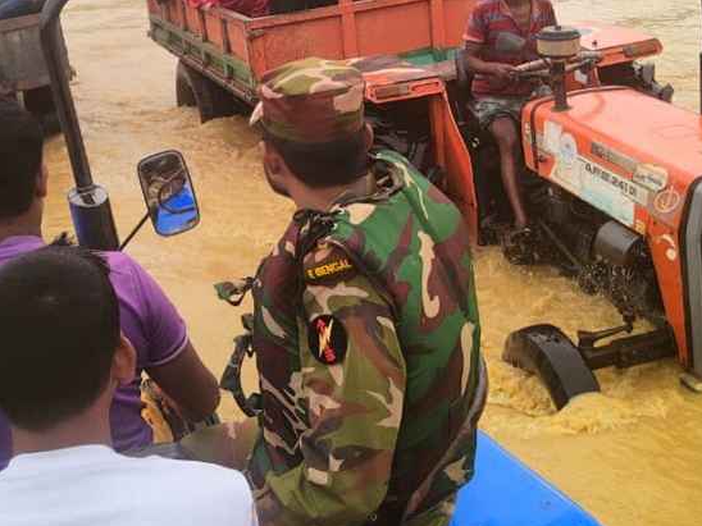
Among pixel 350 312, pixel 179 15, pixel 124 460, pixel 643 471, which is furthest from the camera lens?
pixel 179 15

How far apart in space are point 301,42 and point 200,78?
103 inches

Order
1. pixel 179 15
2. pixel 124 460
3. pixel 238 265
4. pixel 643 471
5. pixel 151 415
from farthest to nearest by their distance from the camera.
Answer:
pixel 179 15 → pixel 238 265 → pixel 643 471 → pixel 151 415 → pixel 124 460

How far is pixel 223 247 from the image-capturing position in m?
7.29

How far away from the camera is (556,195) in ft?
18.8

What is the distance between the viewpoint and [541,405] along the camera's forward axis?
4.95 metres

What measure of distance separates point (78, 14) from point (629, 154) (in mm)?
14670

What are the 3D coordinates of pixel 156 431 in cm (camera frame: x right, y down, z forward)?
(-53, 46, 283)

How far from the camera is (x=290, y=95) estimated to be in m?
2.33

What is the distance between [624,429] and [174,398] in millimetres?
2728

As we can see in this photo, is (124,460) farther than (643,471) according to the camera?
No

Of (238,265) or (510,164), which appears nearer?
(510,164)

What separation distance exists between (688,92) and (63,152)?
5900 mm

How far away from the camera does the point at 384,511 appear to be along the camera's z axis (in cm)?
232

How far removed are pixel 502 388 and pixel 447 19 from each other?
11.6 feet

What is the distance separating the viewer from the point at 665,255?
4667 mm

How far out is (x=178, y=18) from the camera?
9866 mm

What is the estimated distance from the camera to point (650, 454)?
4474 millimetres

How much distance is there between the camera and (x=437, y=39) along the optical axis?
25.4 ft

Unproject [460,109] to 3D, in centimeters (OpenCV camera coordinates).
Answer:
(67, -94, 651)

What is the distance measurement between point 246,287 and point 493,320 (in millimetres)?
3497

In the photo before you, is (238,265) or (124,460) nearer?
(124,460)

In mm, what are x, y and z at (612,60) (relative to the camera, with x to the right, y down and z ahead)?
(1511, -1174, 6206)
